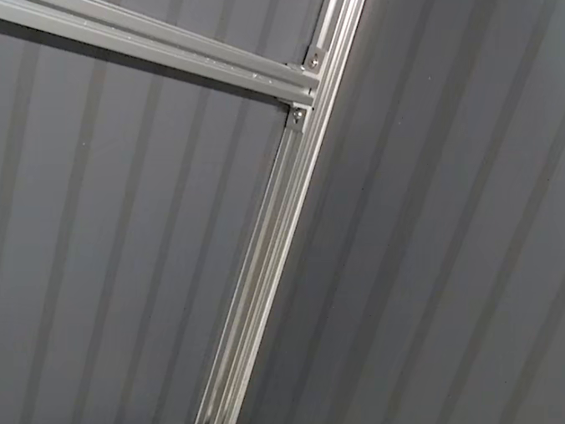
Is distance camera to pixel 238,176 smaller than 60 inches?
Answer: Yes
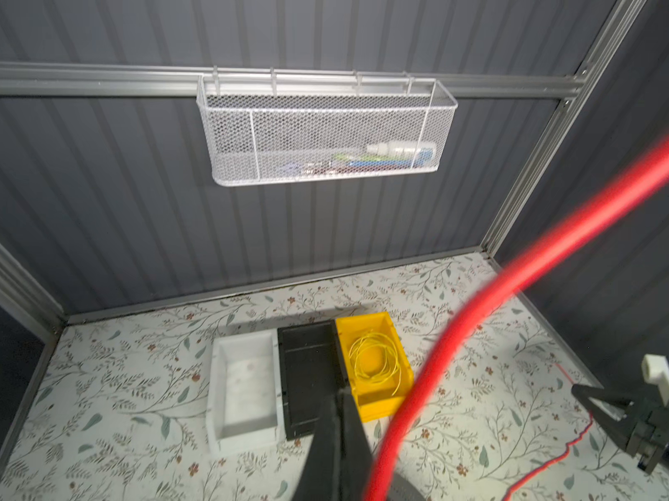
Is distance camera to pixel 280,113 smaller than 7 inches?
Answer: No
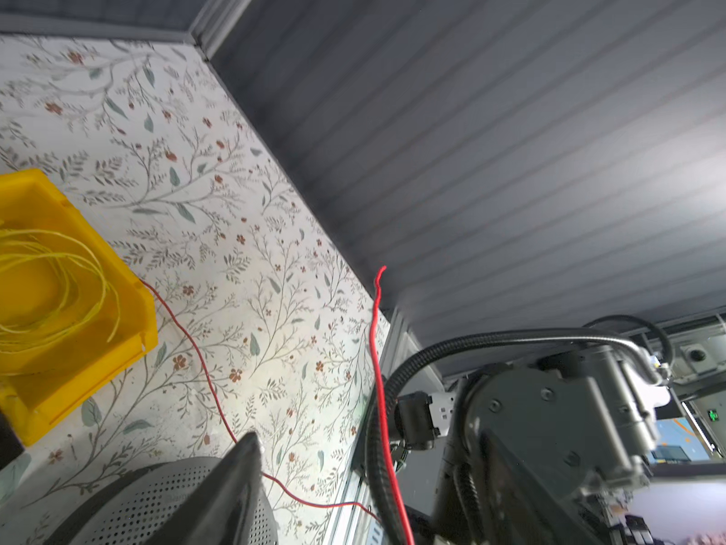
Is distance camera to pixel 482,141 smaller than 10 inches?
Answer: No
